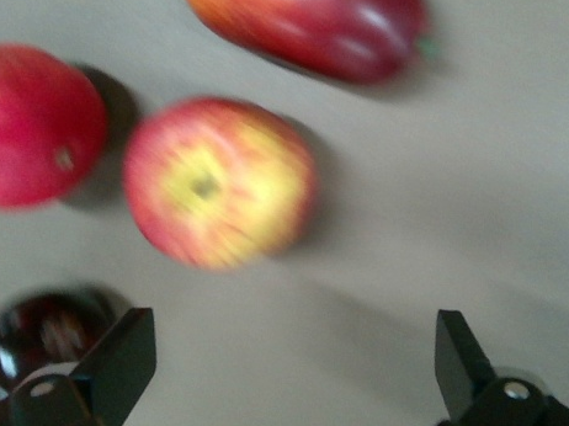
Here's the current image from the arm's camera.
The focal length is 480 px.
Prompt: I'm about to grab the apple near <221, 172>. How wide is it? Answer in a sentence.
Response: Edge to edge, the apple near <221, 172> spans 7.3cm.

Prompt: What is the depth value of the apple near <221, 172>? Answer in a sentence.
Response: The range from the camera to the apple near <221, 172> is 17.6cm.

